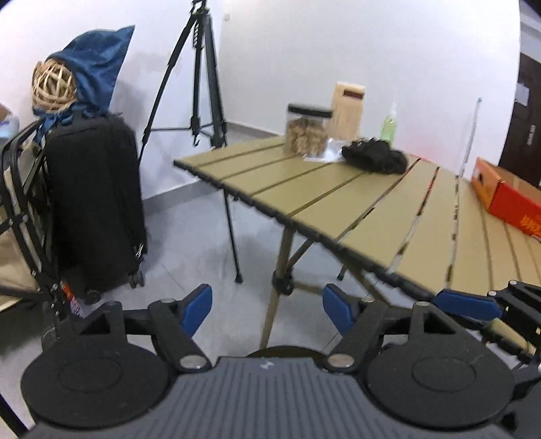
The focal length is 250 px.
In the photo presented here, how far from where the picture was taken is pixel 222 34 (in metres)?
2.187

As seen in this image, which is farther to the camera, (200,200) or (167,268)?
(200,200)

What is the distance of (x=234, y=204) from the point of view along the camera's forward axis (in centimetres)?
126.8

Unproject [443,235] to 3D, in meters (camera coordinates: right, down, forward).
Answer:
(0.223, 0.013, 0.266)

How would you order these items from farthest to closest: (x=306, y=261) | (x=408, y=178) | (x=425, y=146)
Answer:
1. (x=425, y=146)
2. (x=306, y=261)
3. (x=408, y=178)

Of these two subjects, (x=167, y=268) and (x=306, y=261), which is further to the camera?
(x=306, y=261)

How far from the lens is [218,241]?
1013 mm

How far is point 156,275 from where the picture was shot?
2.677 feet

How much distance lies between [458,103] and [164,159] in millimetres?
1746

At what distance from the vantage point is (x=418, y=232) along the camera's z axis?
0.268m

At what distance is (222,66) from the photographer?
239.2 centimetres

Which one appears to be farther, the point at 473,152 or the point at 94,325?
the point at 473,152

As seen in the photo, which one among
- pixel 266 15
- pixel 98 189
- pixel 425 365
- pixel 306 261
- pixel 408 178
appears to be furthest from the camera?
pixel 266 15

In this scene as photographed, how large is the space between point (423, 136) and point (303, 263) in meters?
1.251

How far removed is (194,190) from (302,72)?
1.387m

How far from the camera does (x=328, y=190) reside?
1.097 ft

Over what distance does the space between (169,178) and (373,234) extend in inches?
42.77

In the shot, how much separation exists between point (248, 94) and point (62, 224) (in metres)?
2.256

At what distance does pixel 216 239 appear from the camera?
40.05 inches

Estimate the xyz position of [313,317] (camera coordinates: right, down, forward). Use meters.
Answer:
(0.140, 0.284, 0.737)

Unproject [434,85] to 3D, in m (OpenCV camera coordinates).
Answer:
(1.070, -0.907, 1.172)

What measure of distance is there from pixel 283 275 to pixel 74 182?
545mm

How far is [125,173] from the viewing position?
58.7cm
